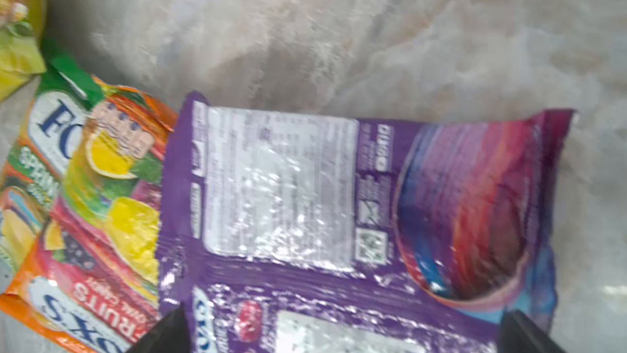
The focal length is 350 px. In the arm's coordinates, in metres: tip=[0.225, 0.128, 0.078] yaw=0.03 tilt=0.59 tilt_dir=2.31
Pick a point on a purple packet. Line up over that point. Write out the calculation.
Purple packet: at (359, 207)
Going straight down, the gripper lands at: (380, 275)
Error right in the picture ≈ -0.007 m
Error up in the picture ≈ 0.023 m
Picture right, in the arm's axes = (cos(yaw), sin(yaw)) = (cos(0.03), sin(0.03)) = (1.000, 0.030)
Picture up, in the arm's axes = (-sin(yaw), cos(yaw)) = (-0.030, 1.000)
Move = error right · picture right + error up · picture up = -0.007 · (1.000, 0.030) + 0.023 · (-0.030, 1.000) = (-0.008, 0.023) m
New position = tip + move = (0.225, 0.128) + (-0.008, 0.023) = (0.217, 0.151) m
Length of the move = √((-0.008)² + 0.023²) = 0.024 m
Lined up to begin with (within 0.02 m)? 0.024 ≥ 0.02, so no
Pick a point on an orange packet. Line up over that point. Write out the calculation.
Orange packet: at (90, 293)
Going straight down, the gripper lands at: (380, 275)
Error right in the picture ≈ -0.150 m
Error up in the picture ≈ -0.029 m
Picture right, in the arm's axes = (cos(yaw), sin(yaw)) = (cos(0.03), sin(0.03)) = (1.000, 0.030)
Picture up, in the arm's axes = (-sin(yaw), cos(yaw)) = (-0.030, 1.000)
Move = error right · picture right + error up · picture up = -0.150 · (1.000, 0.030) + (-0.029) · (-0.030, 1.000) = (-0.149, -0.034) m
New position = tip + move = (0.225, 0.128) + (-0.149, -0.034) = (0.076, 0.094) m
Length of the move = √((-0.149)² + (-0.034)²) = 0.153 m
Lined up to begin with (within 0.02 m)? 0.153 ≥ 0.02, so no
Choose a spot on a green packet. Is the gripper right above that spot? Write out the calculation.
Green packet: at (30, 165)
Going straight down, the gripper lands at: (380, 275)
Error right in the picture ≈ -0.222 m
Error up in the picture ≈ 0.029 m
Picture right, in the arm's axes = (cos(yaw), sin(yaw)) = (cos(0.03), sin(0.03)) = (1.000, 0.030)
Picture up, in the arm's axes = (-sin(yaw), cos(yaw)) = (-0.030, 1.000)
Move = error right · picture right + error up · picture up = -0.222 · (1.000, 0.030) + 0.029 · (-0.030, 1.000) = (-0.223, 0.022) m
New position = tip + move = (0.225, 0.128) + (-0.223, 0.022) = (0.002, 0.150) m
Length of the move = √((-0.223)² + 0.022²) = 0.224 m
Lined up (within 0.02 m)? 0.224 ≥ 0.02, so no
